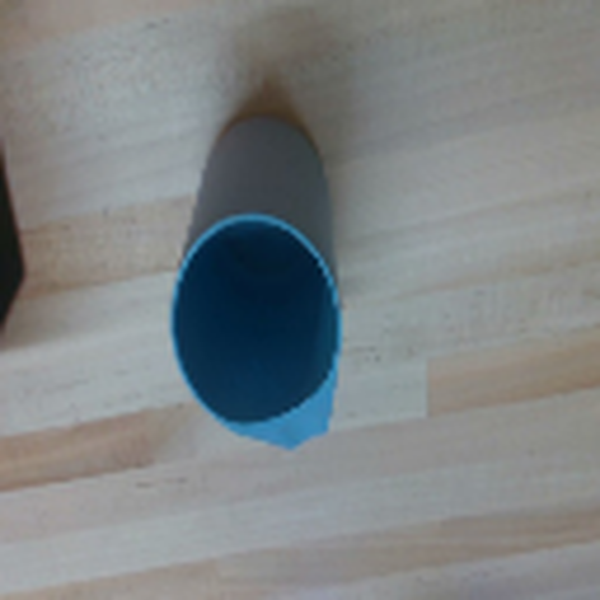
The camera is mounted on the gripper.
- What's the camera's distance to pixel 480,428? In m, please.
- Approximately 0.367 m
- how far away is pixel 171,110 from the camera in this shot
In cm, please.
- Approximately 29.6 cm
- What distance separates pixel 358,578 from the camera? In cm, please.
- Approximately 40.9 cm
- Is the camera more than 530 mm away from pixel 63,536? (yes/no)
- No
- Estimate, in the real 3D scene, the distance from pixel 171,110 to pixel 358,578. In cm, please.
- Approximately 26.9 cm
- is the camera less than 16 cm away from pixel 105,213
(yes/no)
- No
